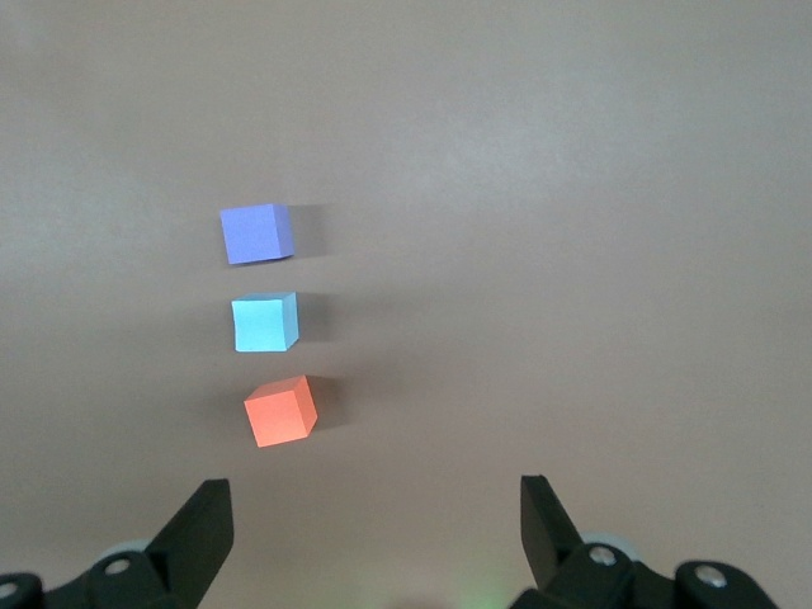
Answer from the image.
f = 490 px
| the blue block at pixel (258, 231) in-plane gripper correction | 15.2 centimetres to the left / 9.8 centimetres up |
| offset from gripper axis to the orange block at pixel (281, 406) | 13.6 centimetres to the left / 10.5 centimetres down |
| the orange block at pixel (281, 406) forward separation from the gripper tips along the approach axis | 40.4 centimetres |
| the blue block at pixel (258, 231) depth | 54.0 centimetres |
